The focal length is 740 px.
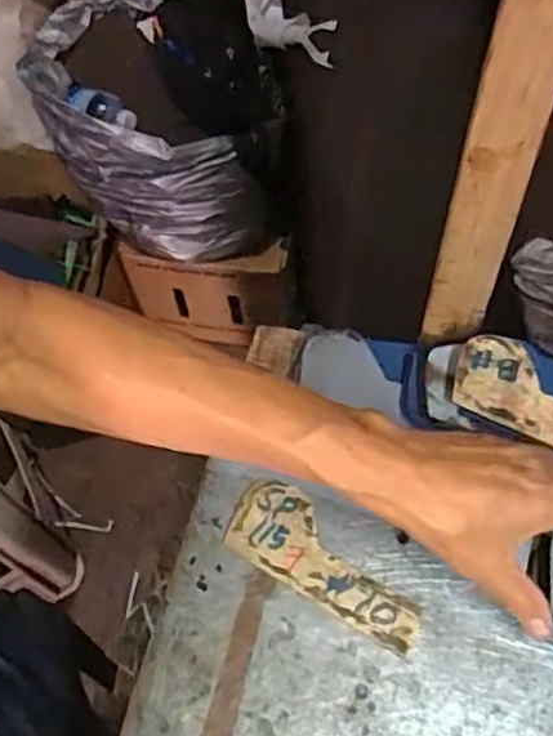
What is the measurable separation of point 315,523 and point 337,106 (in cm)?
95.5

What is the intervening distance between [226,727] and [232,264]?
1076 mm

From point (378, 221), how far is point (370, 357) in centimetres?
91.0

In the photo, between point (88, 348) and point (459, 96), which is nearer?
point (88, 348)

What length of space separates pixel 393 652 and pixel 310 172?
1036mm

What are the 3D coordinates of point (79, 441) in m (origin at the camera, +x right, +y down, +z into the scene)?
(-0.429, 0.159, 1.585)

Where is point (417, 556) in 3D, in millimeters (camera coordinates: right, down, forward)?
(88, 118, 489)

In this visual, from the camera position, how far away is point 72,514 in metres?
1.448

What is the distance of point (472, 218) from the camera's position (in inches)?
18.04

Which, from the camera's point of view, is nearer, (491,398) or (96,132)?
(491,398)

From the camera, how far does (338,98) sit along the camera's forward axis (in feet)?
4.126

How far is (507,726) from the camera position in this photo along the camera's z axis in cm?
44.2

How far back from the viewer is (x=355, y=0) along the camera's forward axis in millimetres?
1241

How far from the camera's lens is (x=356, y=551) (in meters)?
0.489

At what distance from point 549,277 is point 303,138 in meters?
0.535

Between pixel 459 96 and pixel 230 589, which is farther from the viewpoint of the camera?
pixel 459 96

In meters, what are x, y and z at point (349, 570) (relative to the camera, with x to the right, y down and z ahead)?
(0.045, 0.127, 0.483)

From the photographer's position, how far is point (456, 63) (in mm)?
1192

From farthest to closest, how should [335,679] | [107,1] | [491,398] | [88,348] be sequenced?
1. [107,1]
2. [491,398]
3. [335,679]
4. [88,348]

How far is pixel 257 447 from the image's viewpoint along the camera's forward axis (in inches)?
15.83

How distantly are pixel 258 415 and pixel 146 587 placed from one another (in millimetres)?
1066

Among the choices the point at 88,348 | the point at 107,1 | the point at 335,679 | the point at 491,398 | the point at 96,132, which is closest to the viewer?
the point at 88,348

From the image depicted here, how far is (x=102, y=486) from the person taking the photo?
1515mm
